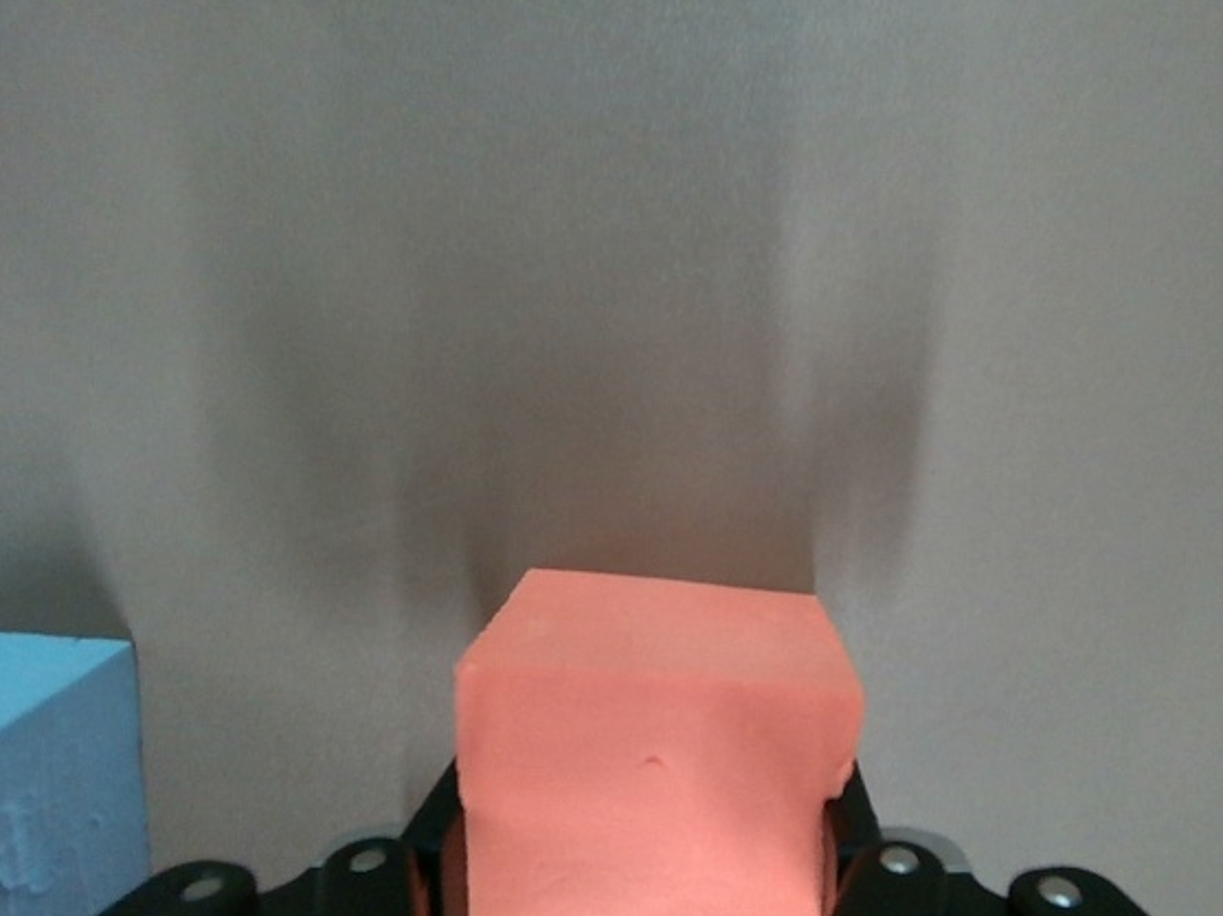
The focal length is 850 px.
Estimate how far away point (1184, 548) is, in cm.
18.4
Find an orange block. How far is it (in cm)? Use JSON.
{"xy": [662, 728], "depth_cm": 12.8}
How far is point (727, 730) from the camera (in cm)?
12.8
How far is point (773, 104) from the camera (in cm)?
16.0
